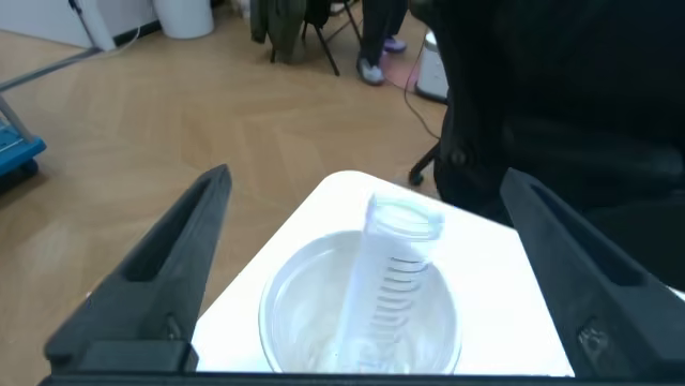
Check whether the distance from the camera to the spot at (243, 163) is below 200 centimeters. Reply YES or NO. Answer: YES
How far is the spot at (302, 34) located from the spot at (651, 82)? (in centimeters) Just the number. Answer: 225.1
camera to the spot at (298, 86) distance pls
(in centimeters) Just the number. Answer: 187.4
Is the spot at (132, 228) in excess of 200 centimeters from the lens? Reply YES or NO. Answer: NO
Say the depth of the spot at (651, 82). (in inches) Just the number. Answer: 15.2
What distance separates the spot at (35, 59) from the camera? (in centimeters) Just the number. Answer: 207.5
